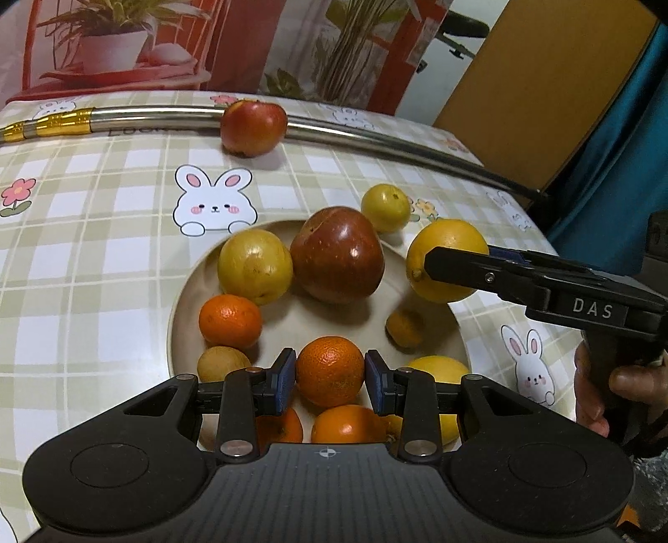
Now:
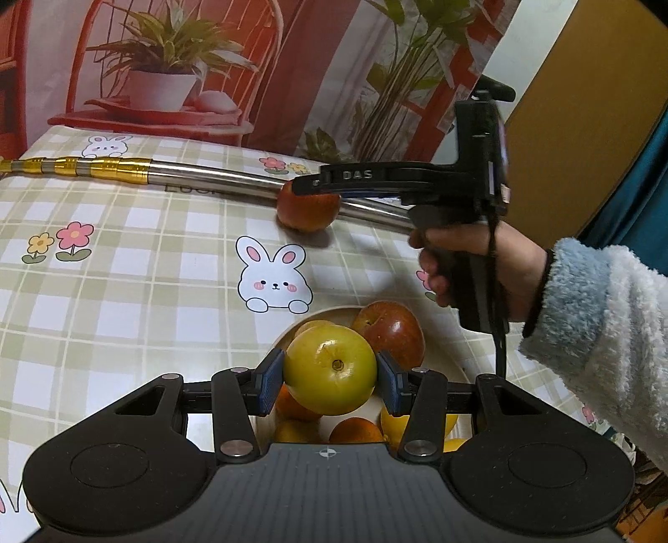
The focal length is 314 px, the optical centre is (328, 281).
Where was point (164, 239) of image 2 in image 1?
[102, 179]
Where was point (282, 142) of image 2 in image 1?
[242, 86]
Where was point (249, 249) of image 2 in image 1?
[189, 176]
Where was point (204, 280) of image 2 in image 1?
[138, 211]
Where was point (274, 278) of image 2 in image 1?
[214, 201]
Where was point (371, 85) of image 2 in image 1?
[331, 21]
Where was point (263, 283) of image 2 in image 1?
[201, 207]
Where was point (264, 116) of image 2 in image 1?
[221, 63]
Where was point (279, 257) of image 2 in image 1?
[221, 181]
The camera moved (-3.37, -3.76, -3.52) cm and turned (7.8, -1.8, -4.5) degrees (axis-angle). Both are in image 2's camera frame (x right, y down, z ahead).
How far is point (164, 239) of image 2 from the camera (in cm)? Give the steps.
Same point in image 1: (102, 179)
Lens distortion: too large to triangulate
Estimated depth ≈ 27.1 cm
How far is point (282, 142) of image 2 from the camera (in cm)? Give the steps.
Same point in image 1: (242, 86)
Lens distortion: too large to triangulate
Estimated depth ≈ 66.2 cm
